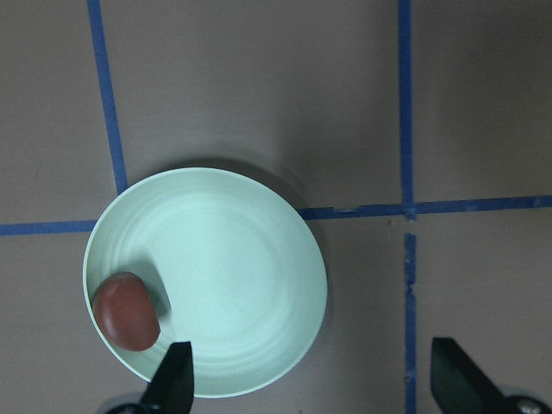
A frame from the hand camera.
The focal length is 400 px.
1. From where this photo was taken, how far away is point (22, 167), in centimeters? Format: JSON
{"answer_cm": 33.8}
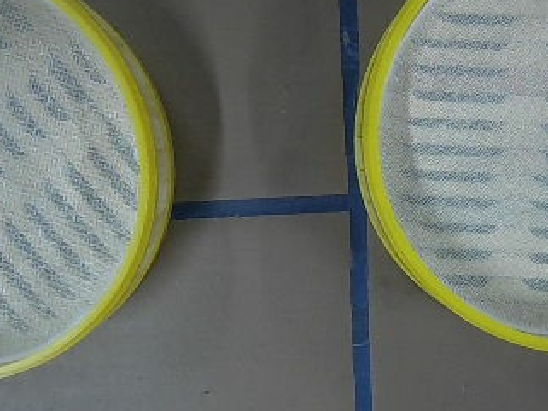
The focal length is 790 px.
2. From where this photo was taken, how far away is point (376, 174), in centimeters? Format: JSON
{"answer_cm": 40.2}
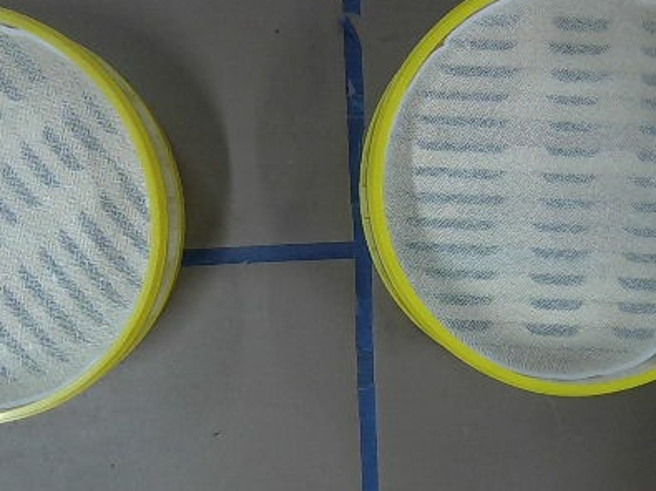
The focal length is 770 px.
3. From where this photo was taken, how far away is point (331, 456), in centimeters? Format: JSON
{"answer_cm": 46.9}
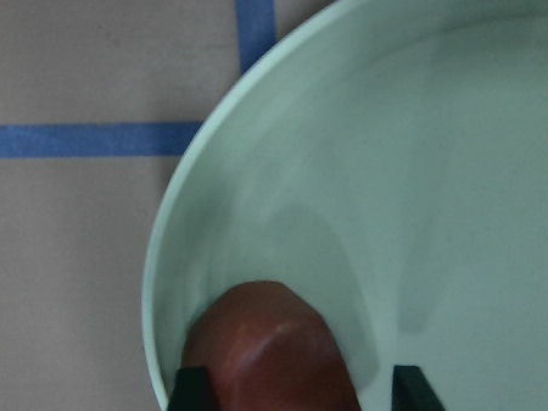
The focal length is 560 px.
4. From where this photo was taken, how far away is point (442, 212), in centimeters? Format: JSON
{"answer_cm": 15.6}
